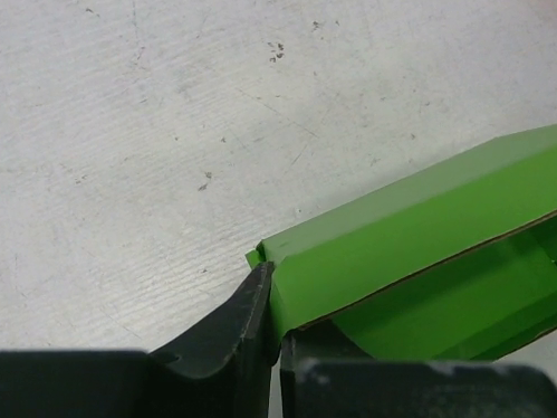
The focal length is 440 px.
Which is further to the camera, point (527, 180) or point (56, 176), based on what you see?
point (56, 176)

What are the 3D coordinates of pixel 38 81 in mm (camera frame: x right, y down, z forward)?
(-122, -65, 228)

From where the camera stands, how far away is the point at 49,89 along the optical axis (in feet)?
0.74

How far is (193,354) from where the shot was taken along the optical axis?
0.07 meters

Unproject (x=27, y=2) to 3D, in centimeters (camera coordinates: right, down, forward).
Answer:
(-13.3, -10.9, 23.9)

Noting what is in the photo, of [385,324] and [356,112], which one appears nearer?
[385,324]

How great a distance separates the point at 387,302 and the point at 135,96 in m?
0.16

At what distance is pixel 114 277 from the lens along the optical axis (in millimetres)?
204

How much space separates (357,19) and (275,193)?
107 millimetres

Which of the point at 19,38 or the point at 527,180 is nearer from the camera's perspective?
the point at 527,180

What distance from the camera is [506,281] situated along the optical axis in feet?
0.63

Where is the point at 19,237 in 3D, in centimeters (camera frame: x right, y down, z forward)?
(-12.2, 1.3, 20.8)

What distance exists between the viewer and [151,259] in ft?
0.68

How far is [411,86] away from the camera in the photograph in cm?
22.9

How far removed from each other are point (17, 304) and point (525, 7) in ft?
0.99

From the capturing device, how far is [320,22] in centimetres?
23.8

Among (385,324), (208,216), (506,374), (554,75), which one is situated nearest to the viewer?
(506,374)

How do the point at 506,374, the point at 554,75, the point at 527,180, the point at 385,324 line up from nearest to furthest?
1. the point at 506,374
2. the point at 527,180
3. the point at 385,324
4. the point at 554,75

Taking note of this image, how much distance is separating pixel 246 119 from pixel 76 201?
0.300 ft

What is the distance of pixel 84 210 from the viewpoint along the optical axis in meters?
0.21

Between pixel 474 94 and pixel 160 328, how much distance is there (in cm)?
19.6

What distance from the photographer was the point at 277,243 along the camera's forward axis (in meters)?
0.17

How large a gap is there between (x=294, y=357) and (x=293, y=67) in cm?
18.5
